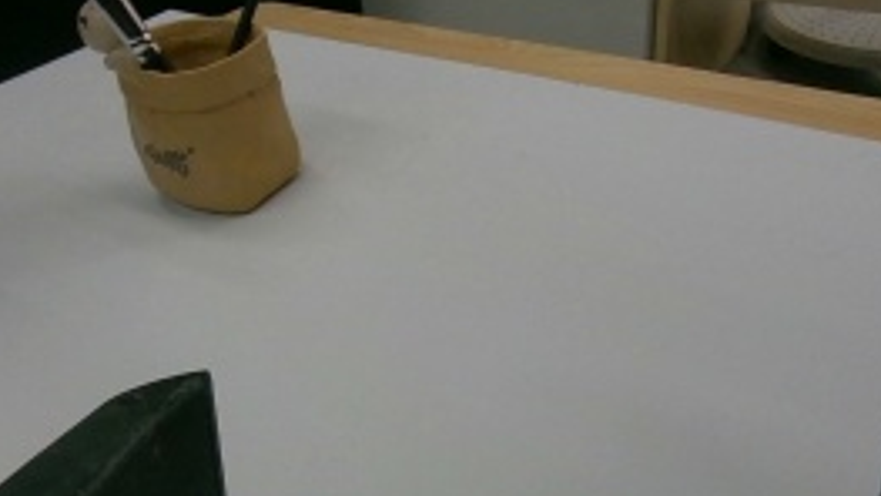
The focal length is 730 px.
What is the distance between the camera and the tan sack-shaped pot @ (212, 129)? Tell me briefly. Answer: The camera sees the tan sack-shaped pot @ (212, 129) at a depth of 13.7 inches.
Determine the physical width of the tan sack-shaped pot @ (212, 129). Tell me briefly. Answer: The physical width of the tan sack-shaped pot @ (212, 129) comes out to 3.1 inches.
